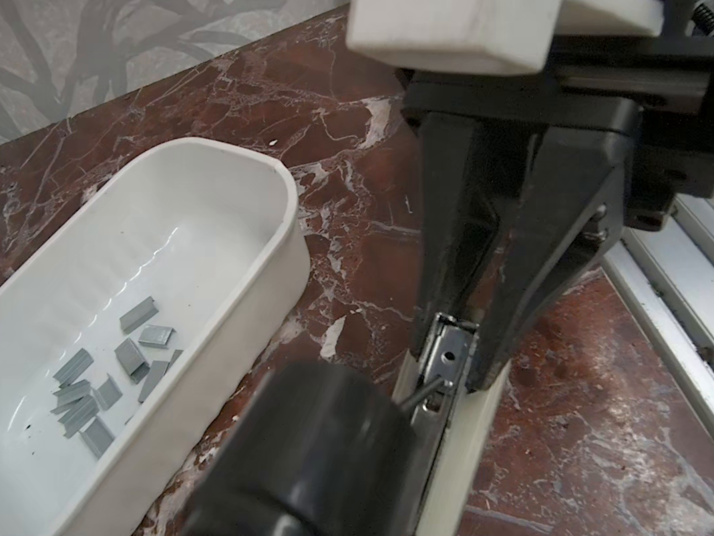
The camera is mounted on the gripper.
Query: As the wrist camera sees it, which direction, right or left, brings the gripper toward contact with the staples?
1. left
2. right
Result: 1
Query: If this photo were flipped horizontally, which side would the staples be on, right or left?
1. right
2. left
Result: 1
